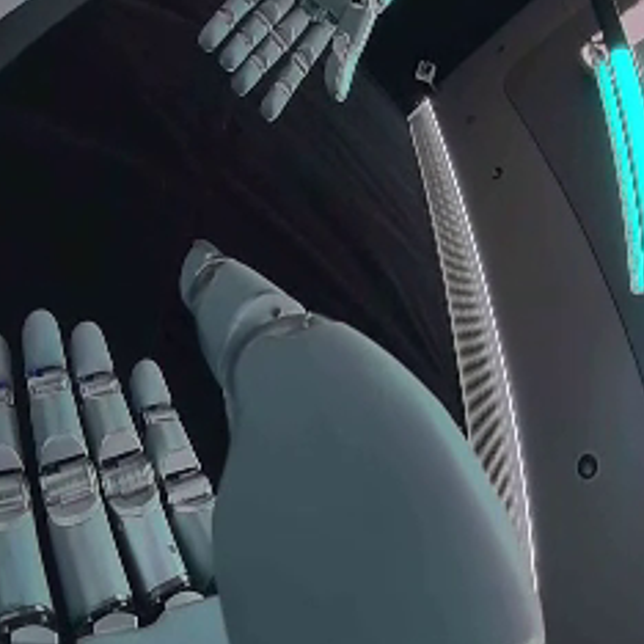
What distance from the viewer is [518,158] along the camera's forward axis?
1787mm

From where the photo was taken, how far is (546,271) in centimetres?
147.1

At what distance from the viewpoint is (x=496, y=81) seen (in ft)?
6.947

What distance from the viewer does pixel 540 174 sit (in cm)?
165.6

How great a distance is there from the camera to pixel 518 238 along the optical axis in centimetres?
162.9

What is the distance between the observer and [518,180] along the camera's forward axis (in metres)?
1.745
